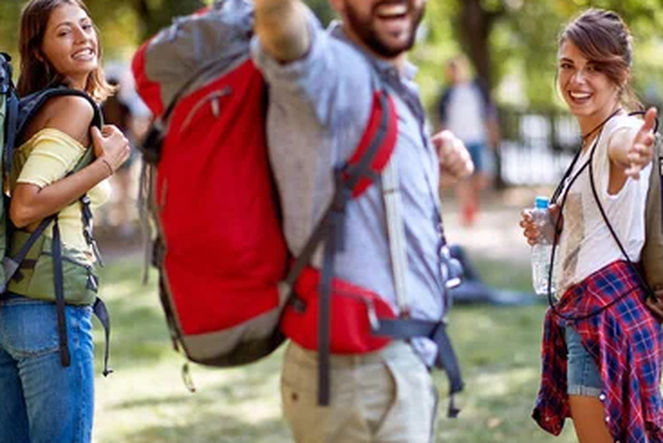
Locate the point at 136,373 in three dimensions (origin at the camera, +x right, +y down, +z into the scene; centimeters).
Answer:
(-135, 105, 924)

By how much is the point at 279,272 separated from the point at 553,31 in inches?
892

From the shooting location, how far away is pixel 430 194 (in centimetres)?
305

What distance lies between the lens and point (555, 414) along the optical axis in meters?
3.96

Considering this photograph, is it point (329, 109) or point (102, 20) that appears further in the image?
point (102, 20)

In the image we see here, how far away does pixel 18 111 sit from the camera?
392 centimetres

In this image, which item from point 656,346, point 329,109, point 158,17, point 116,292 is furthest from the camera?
point 158,17

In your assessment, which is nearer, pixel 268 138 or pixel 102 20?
pixel 268 138

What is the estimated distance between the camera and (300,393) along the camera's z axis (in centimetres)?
300

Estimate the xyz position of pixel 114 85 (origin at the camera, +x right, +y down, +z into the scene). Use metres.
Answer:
(-0.70, -0.44, 4.33)

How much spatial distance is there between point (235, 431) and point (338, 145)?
4.96 metres

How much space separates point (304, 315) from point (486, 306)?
869cm

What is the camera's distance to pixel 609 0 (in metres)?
17.9

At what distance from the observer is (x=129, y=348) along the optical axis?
1009 cm

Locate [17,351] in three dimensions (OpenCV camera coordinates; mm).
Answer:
(-886, 367, 3785)

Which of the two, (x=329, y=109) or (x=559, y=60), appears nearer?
(x=329, y=109)

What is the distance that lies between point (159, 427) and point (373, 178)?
507cm

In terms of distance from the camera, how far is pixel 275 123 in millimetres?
2854

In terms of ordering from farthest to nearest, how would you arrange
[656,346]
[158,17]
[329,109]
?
[158,17] → [656,346] → [329,109]

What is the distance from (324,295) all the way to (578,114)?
1352 millimetres

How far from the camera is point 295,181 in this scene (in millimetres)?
2868

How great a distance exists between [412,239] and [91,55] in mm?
1442

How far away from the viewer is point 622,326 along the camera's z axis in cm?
371
